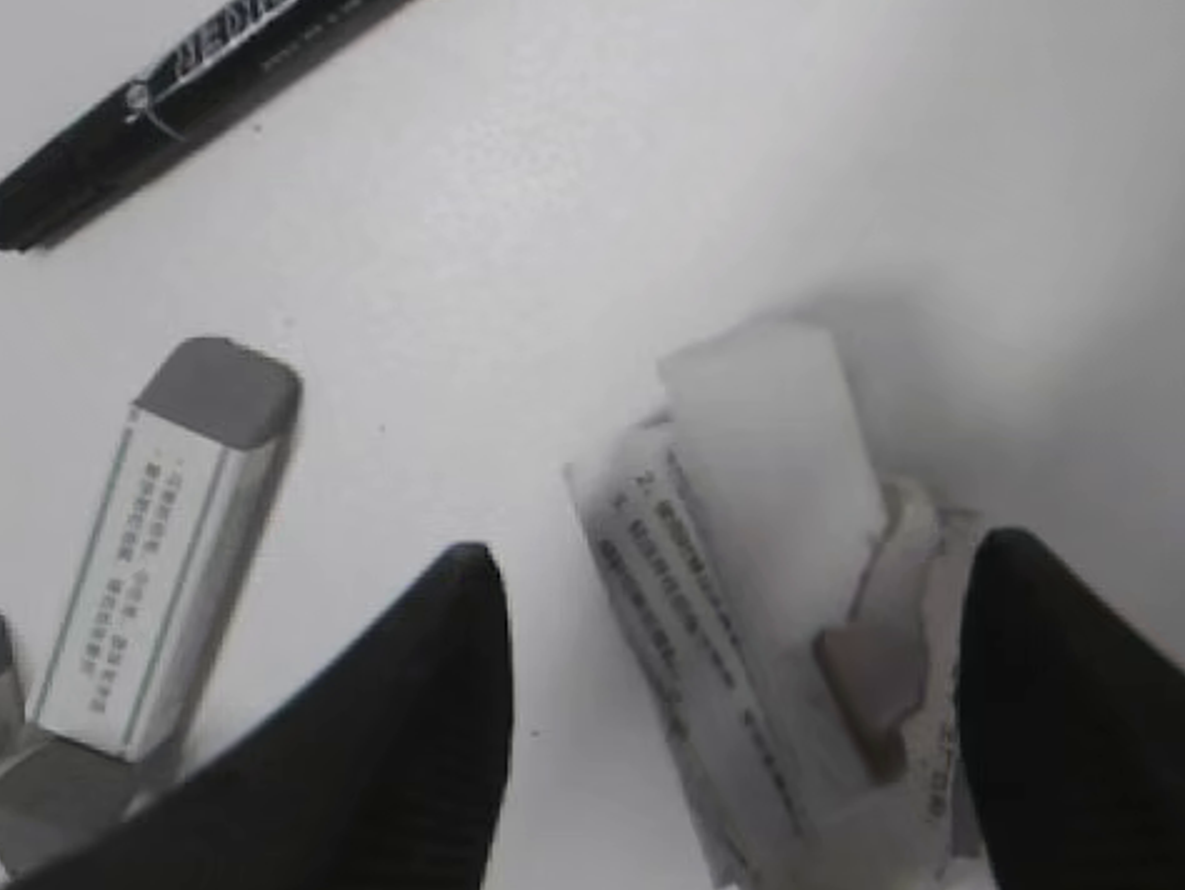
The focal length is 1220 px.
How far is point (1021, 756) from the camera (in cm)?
10.2
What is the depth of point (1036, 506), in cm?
15.3
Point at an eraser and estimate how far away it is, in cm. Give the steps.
Pixel: (208, 428)
Edges: (98, 748), (237, 346)
Size in the image = √((237 - 98)² + (748 - 346)²) = 425 px
Actual size ≈ 5.3 cm
Distance from the camera = focal length × actual size / size in the image = 1220 × 5.3 / 425 = 15.2 cm
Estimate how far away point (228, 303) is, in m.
0.156
